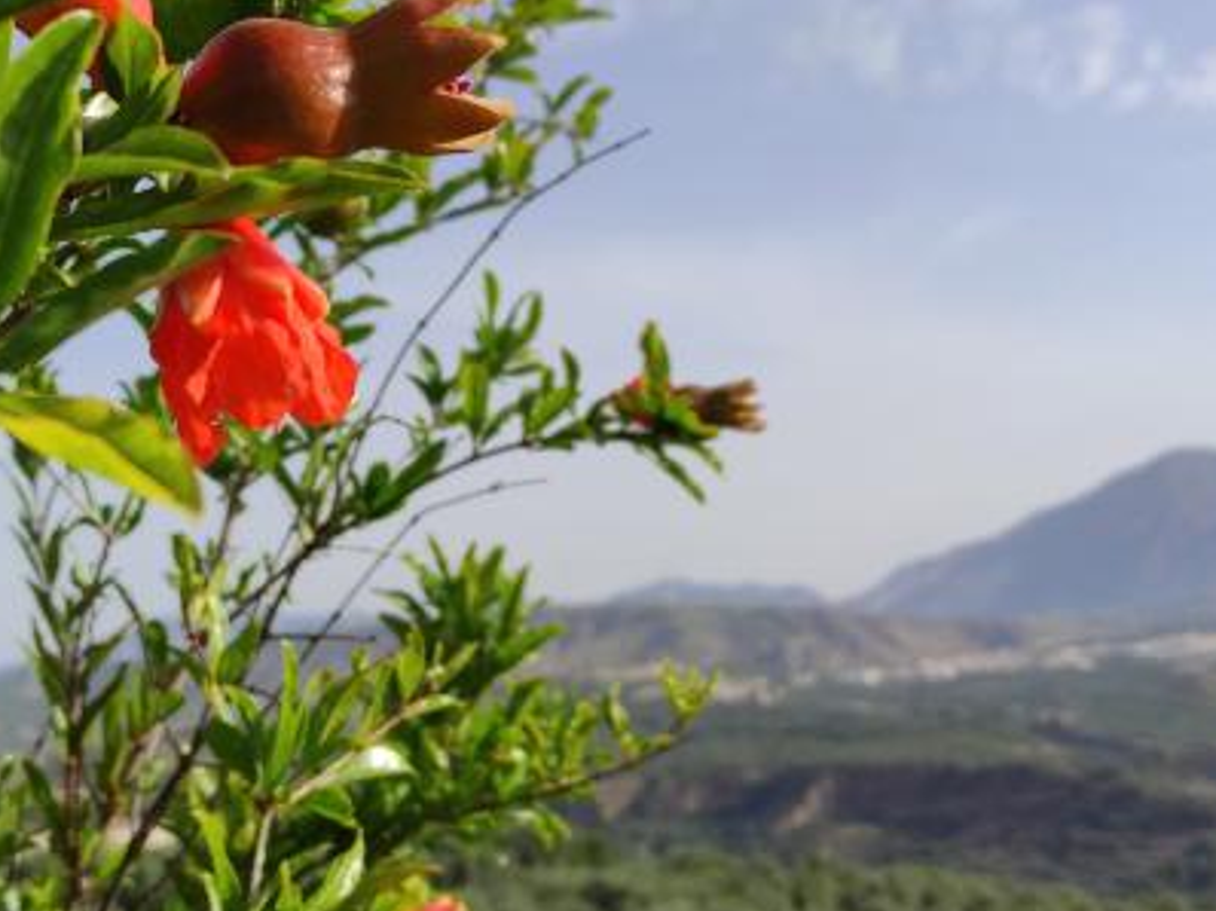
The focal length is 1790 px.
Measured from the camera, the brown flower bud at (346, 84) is 0.250 meters away.
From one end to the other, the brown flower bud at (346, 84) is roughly 0.045 meters.
